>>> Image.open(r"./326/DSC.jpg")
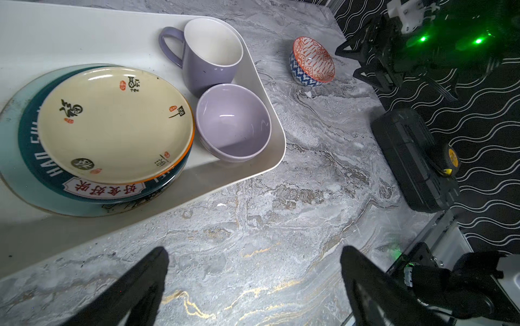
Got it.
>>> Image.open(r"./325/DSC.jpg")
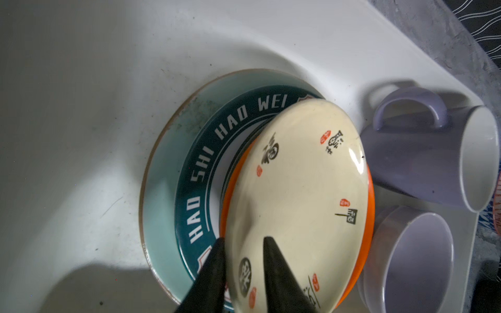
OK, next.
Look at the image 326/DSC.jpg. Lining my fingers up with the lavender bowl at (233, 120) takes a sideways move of 0.03 m left.
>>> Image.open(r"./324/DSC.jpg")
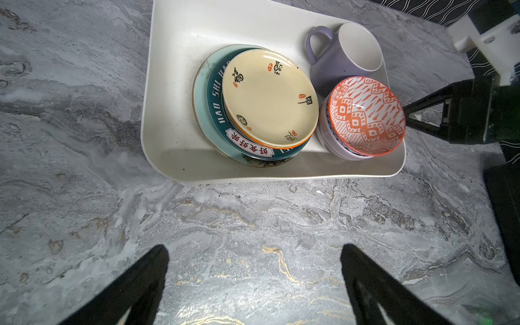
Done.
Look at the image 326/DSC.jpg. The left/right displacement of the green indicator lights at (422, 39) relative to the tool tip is 0.26 m right.
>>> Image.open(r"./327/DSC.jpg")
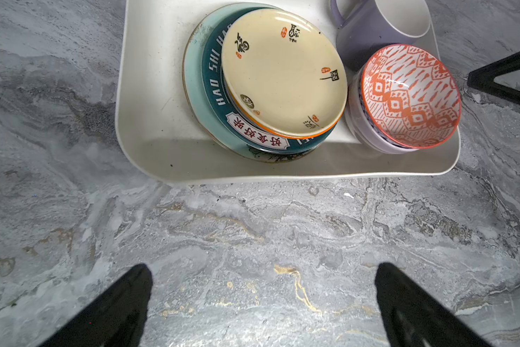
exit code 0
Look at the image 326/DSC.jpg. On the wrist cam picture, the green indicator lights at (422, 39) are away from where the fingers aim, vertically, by 0.11 m up.
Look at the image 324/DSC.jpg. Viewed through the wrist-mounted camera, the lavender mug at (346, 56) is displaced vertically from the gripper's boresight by 0.09 m up.
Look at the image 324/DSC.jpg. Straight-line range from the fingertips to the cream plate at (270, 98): 0.23 m.
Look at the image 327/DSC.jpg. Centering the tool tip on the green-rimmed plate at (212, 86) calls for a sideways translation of 0.05 m left.
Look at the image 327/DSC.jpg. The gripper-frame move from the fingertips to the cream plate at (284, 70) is 0.03 m right, 0.04 m up and 0.23 m forward.
